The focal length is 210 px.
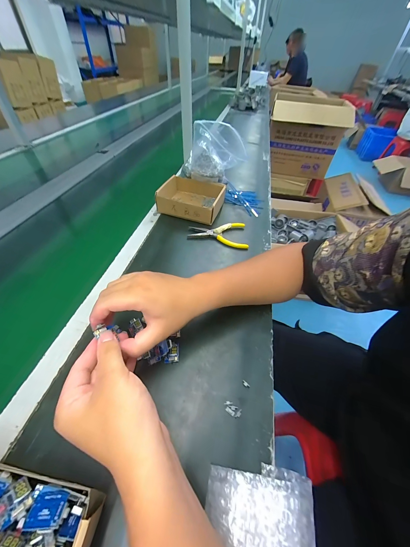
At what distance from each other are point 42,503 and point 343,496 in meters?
0.45

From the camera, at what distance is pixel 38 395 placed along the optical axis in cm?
28.1

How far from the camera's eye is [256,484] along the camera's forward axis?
0.21 meters

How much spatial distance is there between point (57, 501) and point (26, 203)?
749 millimetres

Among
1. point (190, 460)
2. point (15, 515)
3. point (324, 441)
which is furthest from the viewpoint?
point (324, 441)

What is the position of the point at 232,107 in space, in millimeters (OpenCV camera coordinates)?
(246, -1474, 1876)

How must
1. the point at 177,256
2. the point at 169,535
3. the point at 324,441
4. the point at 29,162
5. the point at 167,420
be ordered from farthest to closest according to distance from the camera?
the point at 29,162 → the point at 324,441 → the point at 177,256 → the point at 167,420 → the point at 169,535

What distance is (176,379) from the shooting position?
0.999 ft

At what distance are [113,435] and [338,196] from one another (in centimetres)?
165.7

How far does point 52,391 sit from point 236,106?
2.35m

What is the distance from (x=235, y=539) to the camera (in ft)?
0.63

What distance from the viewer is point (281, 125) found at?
1458 mm

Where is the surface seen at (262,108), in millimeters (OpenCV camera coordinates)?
(504, -1457, 1858)

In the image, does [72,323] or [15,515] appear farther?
[72,323]

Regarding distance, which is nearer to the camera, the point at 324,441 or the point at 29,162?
the point at 324,441

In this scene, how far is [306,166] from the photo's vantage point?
164.1cm

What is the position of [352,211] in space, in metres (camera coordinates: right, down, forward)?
(0.907, -0.378, 1.294)

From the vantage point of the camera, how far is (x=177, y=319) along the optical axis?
0.27 meters

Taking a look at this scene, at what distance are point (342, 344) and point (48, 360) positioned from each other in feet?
2.17

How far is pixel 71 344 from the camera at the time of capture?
1.082 feet

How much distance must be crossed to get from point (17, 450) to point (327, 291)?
0.45 meters

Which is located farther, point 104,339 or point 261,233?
point 261,233

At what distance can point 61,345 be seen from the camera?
32.9 cm
